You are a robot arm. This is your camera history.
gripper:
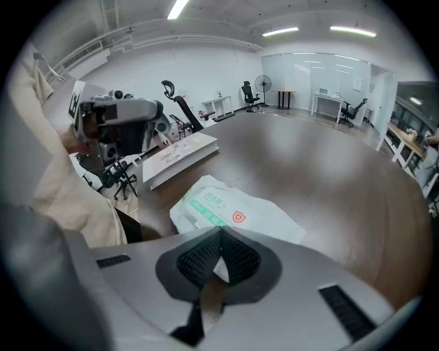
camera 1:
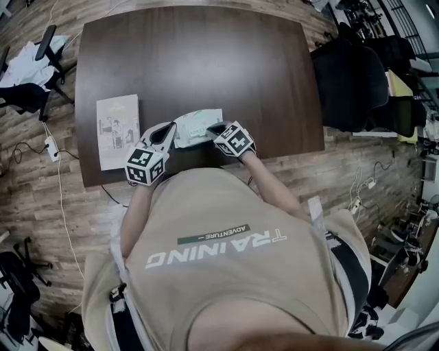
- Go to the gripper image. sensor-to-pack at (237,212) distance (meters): 0.137
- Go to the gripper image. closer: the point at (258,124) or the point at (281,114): point at (258,124)
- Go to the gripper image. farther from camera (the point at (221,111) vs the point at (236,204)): point at (221,111)
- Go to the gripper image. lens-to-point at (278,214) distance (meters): 0.130
